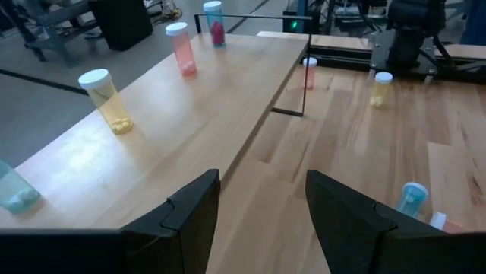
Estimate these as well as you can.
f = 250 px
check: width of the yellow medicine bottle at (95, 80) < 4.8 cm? yes
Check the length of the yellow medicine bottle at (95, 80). 6.5 cm
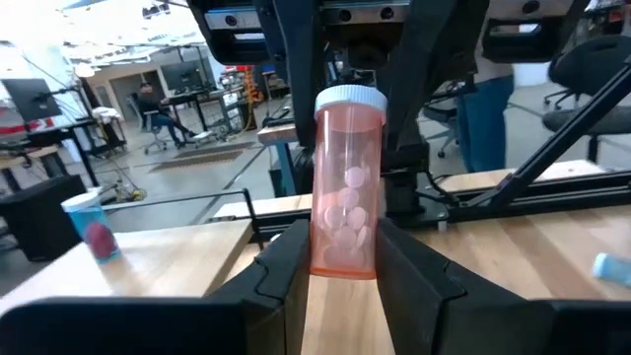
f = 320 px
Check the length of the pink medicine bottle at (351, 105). 6.3 cm
